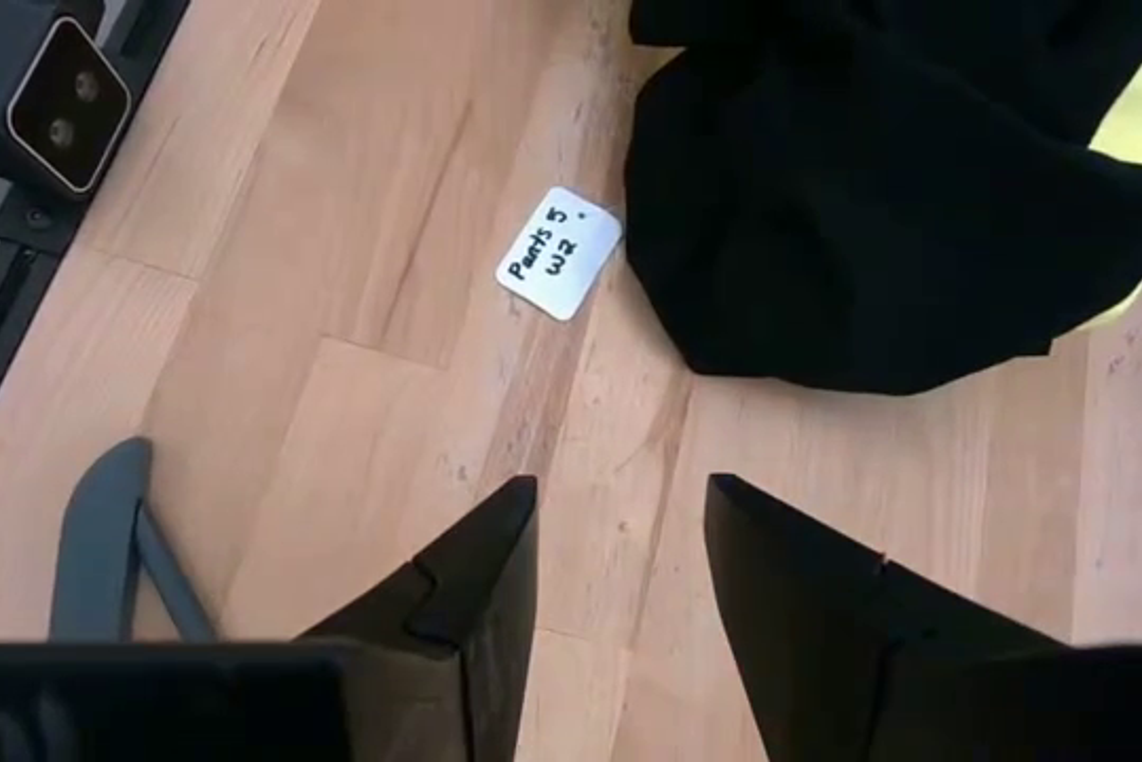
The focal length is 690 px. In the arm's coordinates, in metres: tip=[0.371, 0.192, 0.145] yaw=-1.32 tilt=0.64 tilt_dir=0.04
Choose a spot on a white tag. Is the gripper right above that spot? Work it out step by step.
White tag: at (561, 250)
Going straight down, the gripper lands at: (520, 540)
Gap right in the picture ~ 0.014 m
Gap up in the picture ~ 0.112 m
Picture right, in the arm's axes = (cos(yaw), sin(yaw)) = (cos(-1.32), sin(-1.32)) = (0.248, -0.969)
Picture up, in the arm's axes = (-sin(yaw), cos(yaw)) = (0.969, 0.248)
Move = gap right * picture right + gap up * picture up = 0.014 * (0.248, -0.969) + 0.112 * (0.969, 0.248) = (0.112, 0.014) m
Goal = tip + move = (0.371, 0.192) + (0.112, 0.014) = (0.483, 0.206) m
Length of the move = sqrt(0.112**2 + 0.014**2) = 0.113 m
Lined up (within 0.02 m)? 0.113 >= 0.02, so no
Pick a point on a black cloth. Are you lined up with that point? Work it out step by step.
Black cloth: at (885, 225)
Going straight down, the gripper lands at: (520, 540)
Gap right in the picture ~ 0.110 m
Gap up in the picture ~ 0.098 m
Picture right, in the arm's axes = (cos(yaw), sin(yaw)) = (cos(-1.32), sin(-1.32)) = (0.248, -0.969)
Picture up, in the arm's axes = (-sin(yaw), cos(yaw)) = (0.969, 0.248)
Move = gap right * picture right + gap up * picture up = 0.110 * (0.248, -0.969) + 0.098 * (0.969, 0.248) = (0.122, -0.082) m
Goal = tip + move = (0.371, 0.192) + (0.122, -0.082) = (0.493, 0.110) m
Length of the move = sqrt(0.122**2 + (-0.082)**2) = 0.147 m
Lined up (within 0.02 m)? 0.147 >= 0.02, so no
